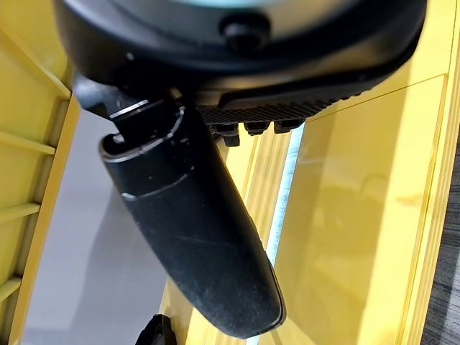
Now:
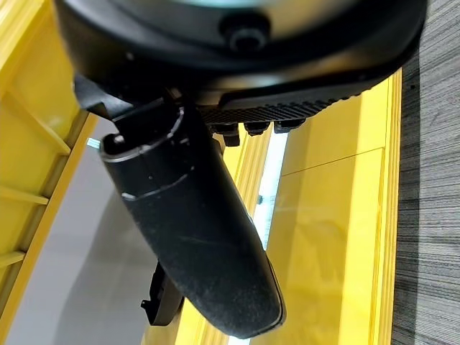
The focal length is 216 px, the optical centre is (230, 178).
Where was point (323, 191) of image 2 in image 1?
[358, 136]
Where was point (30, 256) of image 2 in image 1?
[41, 207]
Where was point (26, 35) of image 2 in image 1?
out of view
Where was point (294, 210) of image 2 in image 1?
[321, 160]
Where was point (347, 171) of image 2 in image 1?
[393, 110]
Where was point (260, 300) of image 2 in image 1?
on the gripper
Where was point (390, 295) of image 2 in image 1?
[435, 251]
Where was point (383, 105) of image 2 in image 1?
[448, 20]
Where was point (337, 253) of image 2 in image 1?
[372, 205]
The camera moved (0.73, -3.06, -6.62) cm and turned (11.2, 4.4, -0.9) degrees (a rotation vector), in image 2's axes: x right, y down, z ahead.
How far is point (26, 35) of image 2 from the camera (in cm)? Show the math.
In image 1: out of view, so can't triangulate
Estimated depth ~ 29.9 cm
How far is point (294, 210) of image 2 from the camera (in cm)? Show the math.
In image 1: (321, 160)
Lens distortion: small
Without the rotation = (321, 160) rotated by (-11.2, -4.4, 0.9) degrees = (302, 204)
Parallax in x = 302 - 294 = 8 px, too small to triangulate
Estimated depth ~ 79.4 cm
